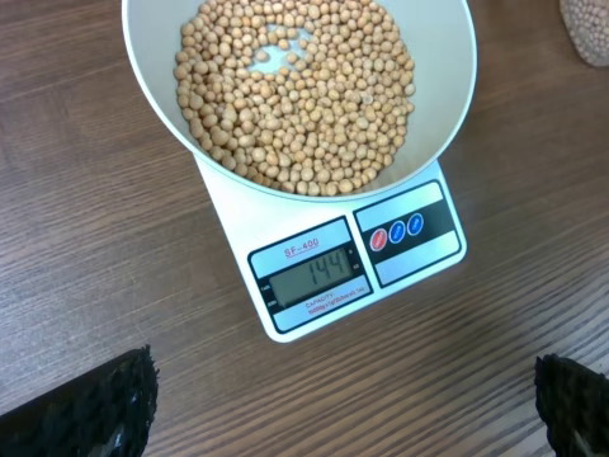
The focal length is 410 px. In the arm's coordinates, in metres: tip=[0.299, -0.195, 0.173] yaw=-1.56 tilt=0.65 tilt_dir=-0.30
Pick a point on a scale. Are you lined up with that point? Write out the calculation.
Scale: pixel (231, 208)
Spot straight below the gripper: (293, 323)
Offset right in the picture ~ -0.040 m
Offset up in the picture ~ 0.069 m
Picture right, in the arm's axes = (cos(yaw), sin(yaw)) = (cos(-1.56), sin(-1.56)) = (0.011, -1.000)
Picture up, in the arm's axes = (-sin(yaw), cos(yaw)) = (1.000, 0.011)
Move = offset right * picture right + offset up * picture up = -0.040 * (0.011, -1.000) + 0.069 * (1.000, 0.011) = (0.069, 0.041) m
New position = tip + move = (0.299, -0.195) + (0.069, 0.041) = (0.368, -0.154) m
Distance to move = sqrt(0.069**2 + 0.041**2) = 0.080 m
Lined up (within 0.02 m)? 0.080 >= 0.02, so no
